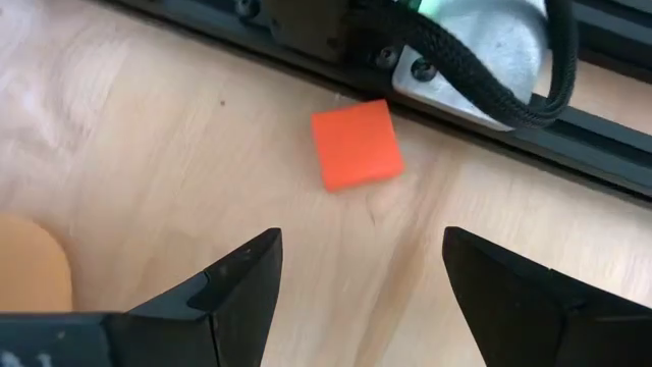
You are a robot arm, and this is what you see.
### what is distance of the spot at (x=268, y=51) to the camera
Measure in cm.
Estimated at 13.1 cm.

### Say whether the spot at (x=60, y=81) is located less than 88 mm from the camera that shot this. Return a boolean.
false

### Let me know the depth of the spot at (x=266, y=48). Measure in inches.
The camera is 5.1 in from the spot at (x=266, y=48).

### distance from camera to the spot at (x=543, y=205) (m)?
Maybe 0.140 m.

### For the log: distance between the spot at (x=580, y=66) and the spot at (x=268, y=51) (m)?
Around 0.136 m, point to point.

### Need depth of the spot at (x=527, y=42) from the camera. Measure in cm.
Close to 12.2 cm.

